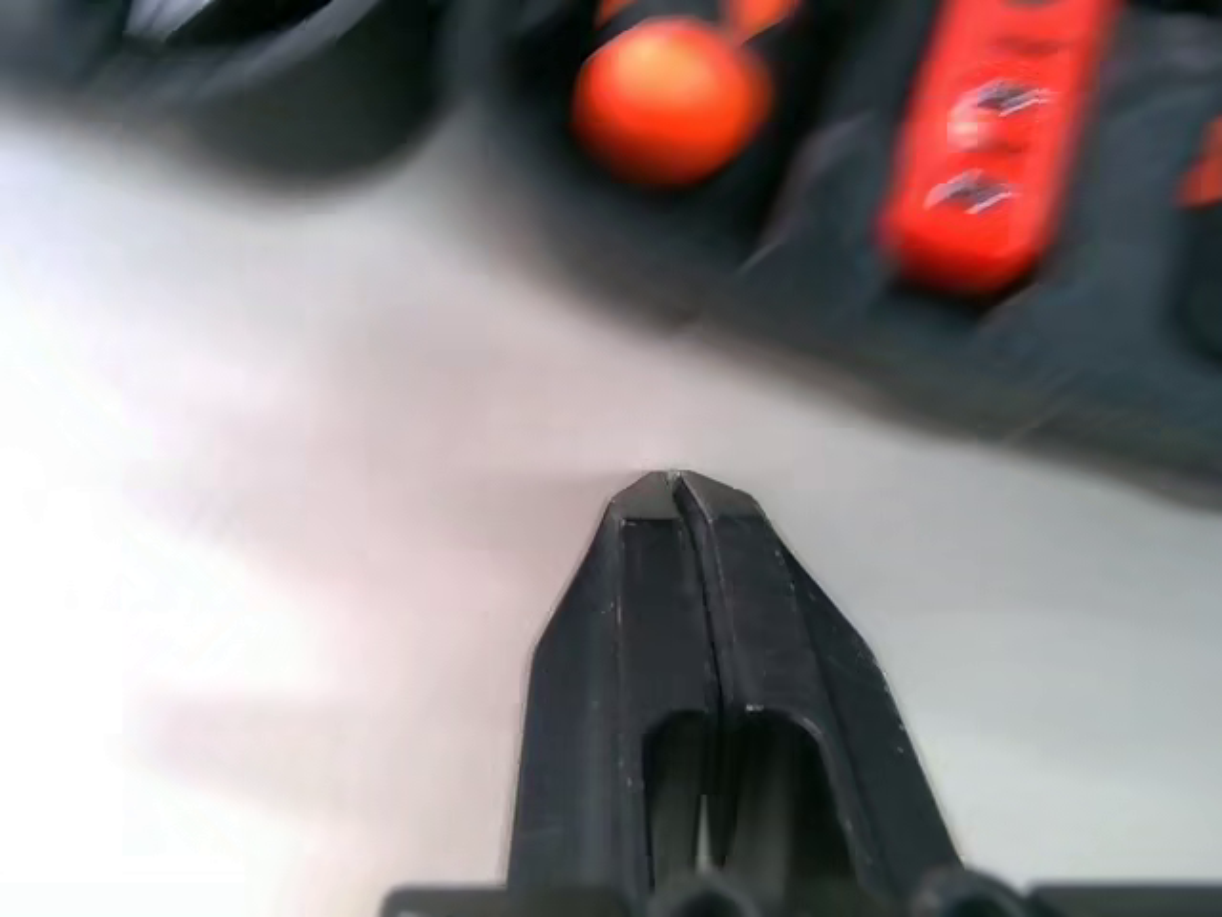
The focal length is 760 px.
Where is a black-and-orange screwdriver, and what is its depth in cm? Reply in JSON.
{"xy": [676, 85], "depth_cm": 9.2}
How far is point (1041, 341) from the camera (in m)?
0.091
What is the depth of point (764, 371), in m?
0.103
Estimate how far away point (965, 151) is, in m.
0.091
